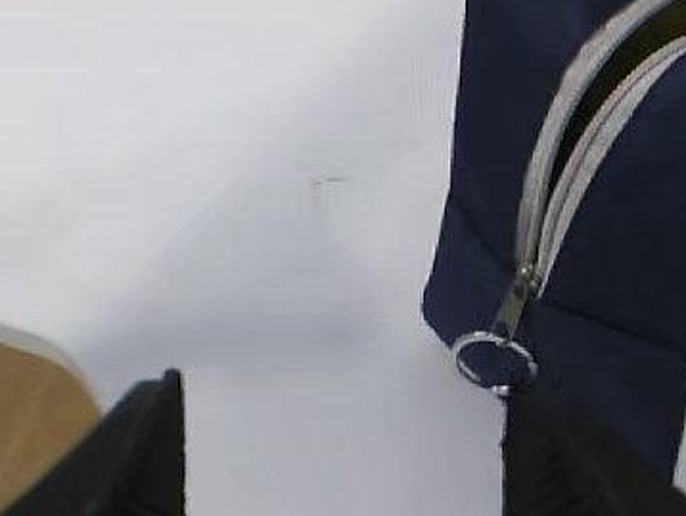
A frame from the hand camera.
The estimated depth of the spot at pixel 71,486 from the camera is 9.0 cm.
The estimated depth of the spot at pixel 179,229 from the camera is 46.6 cm.
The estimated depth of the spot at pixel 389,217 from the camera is 46.5 cm.
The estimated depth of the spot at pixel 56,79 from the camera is 56.2 cm.
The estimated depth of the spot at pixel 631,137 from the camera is 24.4 cm.
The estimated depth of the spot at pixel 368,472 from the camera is 37.0 cm.
